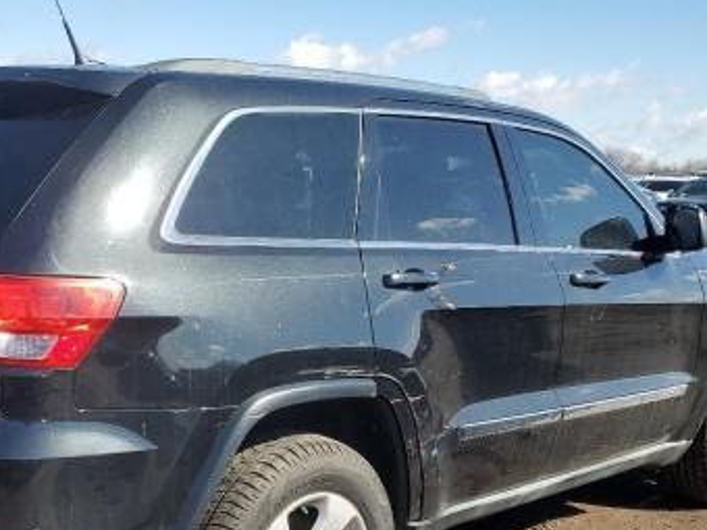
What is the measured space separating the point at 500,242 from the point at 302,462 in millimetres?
1337

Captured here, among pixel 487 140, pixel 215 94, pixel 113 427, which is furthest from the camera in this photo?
pixel 487 140

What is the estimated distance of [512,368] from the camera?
13.0ft

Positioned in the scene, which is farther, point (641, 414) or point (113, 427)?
point (641, 414)

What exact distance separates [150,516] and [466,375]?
1355mm

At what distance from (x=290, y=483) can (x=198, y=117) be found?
42.3 inches

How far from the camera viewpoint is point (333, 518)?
325cm

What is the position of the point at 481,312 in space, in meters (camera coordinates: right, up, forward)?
(0.44, -0.17, 3.78)

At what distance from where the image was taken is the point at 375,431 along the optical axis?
11.4 ft

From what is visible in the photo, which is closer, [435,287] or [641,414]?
[435,287]

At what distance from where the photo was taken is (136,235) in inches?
111

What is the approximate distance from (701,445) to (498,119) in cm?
215

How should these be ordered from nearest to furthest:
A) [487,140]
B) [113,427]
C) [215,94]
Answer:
[113,427] → [215,94] → [487,140]

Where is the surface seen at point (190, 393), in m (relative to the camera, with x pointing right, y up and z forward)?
(-0.43, -0.34, 2.81)

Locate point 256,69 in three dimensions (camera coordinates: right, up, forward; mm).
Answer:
(-310, 620, 3499)

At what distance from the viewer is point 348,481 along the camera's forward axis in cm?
325

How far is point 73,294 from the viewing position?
2655 millimetres

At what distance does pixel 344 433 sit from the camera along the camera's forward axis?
3.45 meters

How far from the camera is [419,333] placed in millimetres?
3502

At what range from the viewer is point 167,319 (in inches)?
110

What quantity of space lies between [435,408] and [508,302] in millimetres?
556

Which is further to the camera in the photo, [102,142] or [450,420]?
[450,420]

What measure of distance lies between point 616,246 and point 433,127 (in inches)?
48.0
